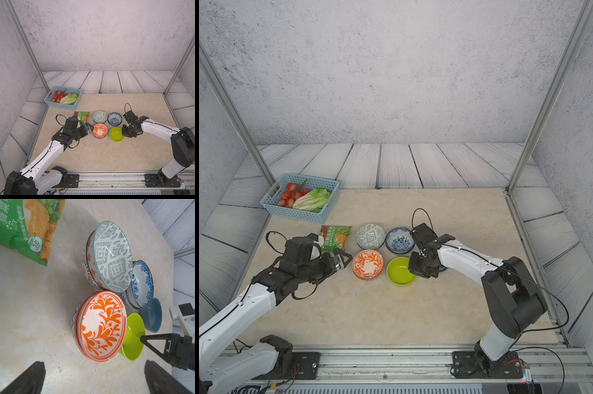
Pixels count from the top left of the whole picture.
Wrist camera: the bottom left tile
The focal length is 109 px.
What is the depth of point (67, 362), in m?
0.217
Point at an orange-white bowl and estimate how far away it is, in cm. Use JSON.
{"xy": [102, 325], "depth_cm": 23.1}
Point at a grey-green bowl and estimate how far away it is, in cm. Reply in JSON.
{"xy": [112, 256], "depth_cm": 25.1}
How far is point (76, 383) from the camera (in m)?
0.228
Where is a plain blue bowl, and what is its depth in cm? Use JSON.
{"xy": [152, 315], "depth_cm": 41.6}
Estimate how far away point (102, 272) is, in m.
0.243
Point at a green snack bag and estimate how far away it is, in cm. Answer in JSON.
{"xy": [7, 224], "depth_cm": 13.5}
